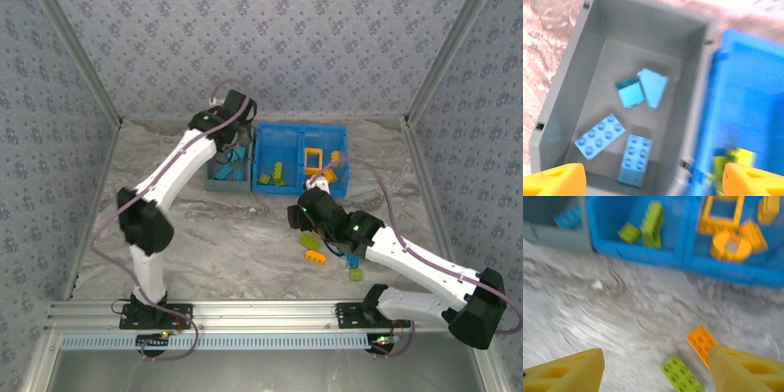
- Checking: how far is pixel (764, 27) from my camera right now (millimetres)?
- 409 mm
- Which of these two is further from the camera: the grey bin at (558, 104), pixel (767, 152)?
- pixel (767, 152)
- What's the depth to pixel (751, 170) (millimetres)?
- 82 mm
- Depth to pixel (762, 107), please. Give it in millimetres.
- 361 mm
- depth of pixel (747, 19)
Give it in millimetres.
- 411 mm
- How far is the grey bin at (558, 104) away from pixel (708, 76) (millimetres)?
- 172 mm
